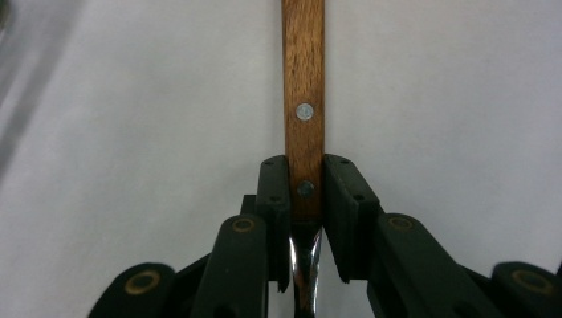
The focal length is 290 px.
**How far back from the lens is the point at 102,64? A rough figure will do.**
It's roughly 0.11 m from the lens.

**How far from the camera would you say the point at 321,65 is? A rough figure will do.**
It's roughly 0.09 m from the lens.

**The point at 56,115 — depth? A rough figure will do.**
Maybe 0.11 m.

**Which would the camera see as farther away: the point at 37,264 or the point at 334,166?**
That would be the point at 37,264.

